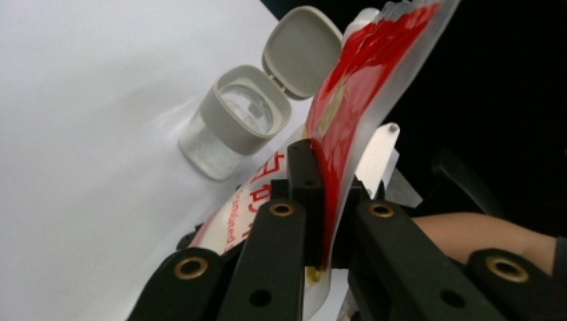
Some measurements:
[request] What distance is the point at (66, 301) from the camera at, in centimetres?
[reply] 20.9
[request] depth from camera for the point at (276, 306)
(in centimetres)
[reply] 5.1
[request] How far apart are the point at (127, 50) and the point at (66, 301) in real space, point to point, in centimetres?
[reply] 26.6
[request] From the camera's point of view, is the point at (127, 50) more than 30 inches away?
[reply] nope
